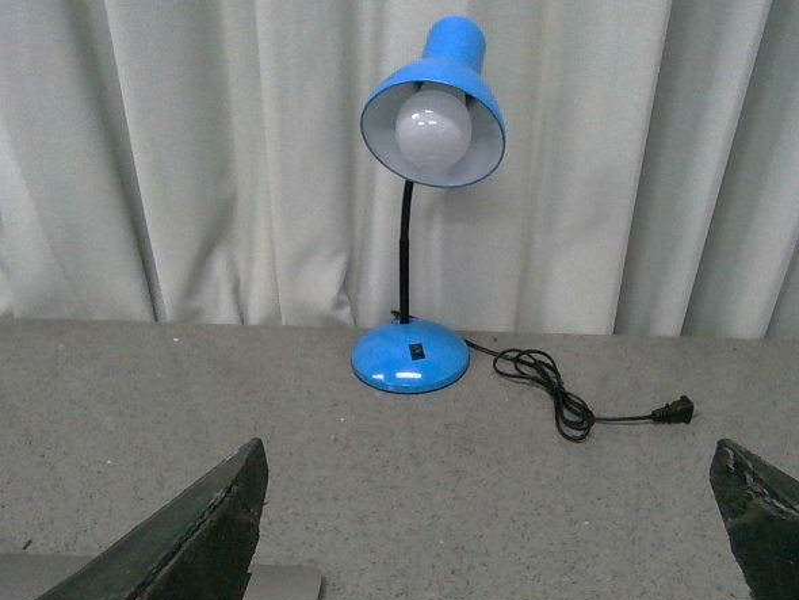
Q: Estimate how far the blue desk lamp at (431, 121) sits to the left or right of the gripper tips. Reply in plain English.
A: Estimate: 1.1 cm to the left.
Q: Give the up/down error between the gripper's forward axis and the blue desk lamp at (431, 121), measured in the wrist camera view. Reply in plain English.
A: Go 0.4 cm up.
